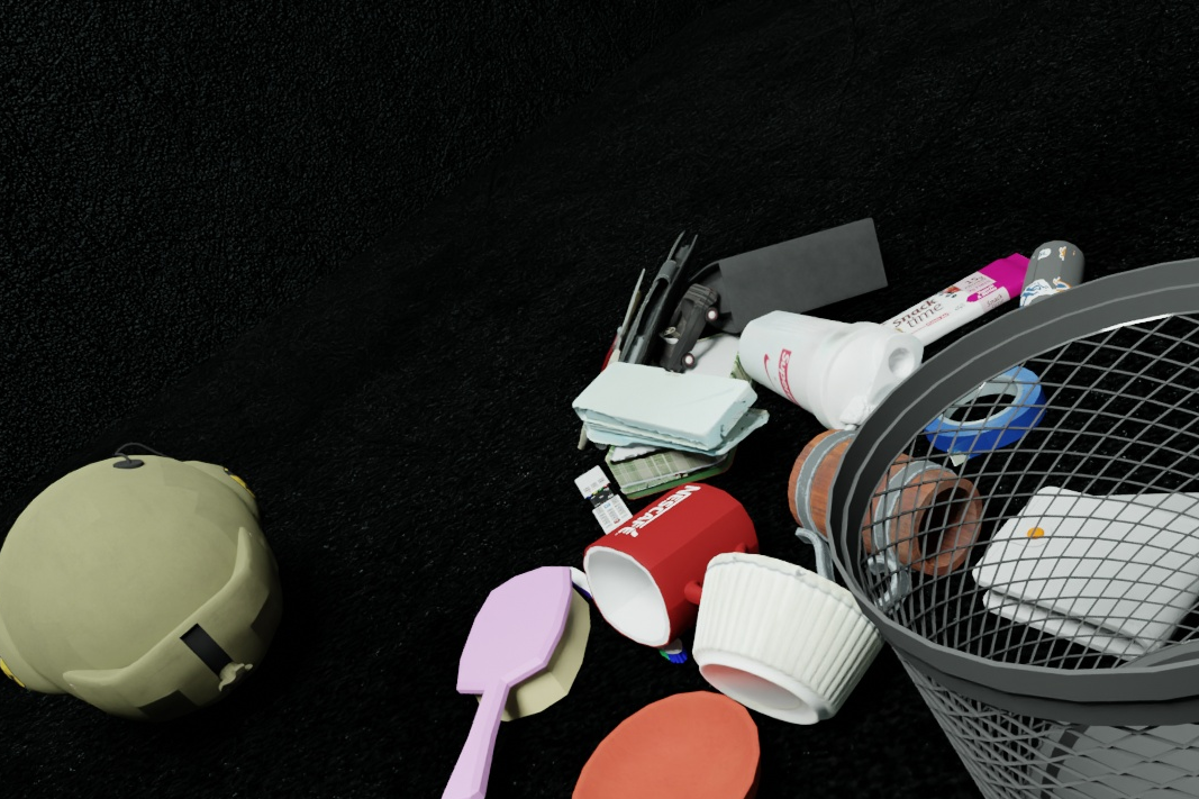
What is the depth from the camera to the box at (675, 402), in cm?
90.6
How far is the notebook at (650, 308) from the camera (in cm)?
108.7
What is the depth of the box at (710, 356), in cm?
99.3
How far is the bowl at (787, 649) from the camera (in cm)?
61.6
